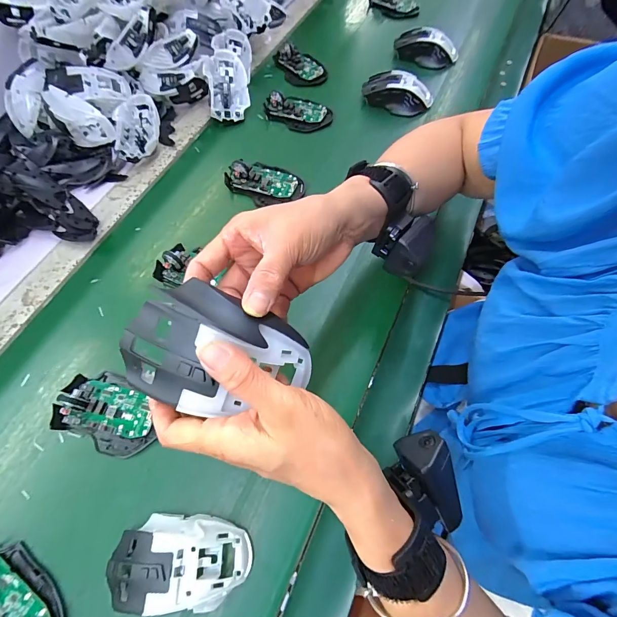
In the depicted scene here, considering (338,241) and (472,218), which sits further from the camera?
(472,218)

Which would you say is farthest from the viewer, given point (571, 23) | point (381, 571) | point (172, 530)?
point (571, 23)

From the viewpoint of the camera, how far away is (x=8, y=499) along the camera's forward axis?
320mm

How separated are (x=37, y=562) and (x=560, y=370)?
453 millimetres

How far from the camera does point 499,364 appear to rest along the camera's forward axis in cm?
26.6

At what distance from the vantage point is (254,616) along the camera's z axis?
28.1 cm

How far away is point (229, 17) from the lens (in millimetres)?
599

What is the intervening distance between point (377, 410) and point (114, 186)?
489 mm

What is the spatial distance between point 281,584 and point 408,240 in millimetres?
313

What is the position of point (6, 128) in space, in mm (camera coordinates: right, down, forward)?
(-494, -295, 547)

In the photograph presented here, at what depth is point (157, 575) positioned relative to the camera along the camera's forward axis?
0.852ft

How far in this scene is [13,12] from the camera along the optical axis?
486 mm

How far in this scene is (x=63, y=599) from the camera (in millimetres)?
285

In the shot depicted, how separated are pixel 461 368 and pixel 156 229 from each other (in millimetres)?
436

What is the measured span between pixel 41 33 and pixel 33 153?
0.539ft

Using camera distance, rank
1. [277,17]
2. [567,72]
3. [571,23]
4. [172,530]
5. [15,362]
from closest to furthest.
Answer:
[567,72] → [172,530] → [15,362] → [277,17] → [571,23]

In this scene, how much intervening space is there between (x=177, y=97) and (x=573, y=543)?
710 millimetres

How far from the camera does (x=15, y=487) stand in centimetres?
32.5

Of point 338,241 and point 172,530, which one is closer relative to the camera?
point 338,241

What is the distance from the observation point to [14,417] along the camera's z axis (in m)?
0.354

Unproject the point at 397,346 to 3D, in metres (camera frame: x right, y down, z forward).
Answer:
(0.101, 0.043, 0.379)

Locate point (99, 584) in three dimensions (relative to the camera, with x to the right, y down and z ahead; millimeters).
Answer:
(-181, 239, 289)

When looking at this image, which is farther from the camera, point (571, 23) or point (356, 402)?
point (571, 23)
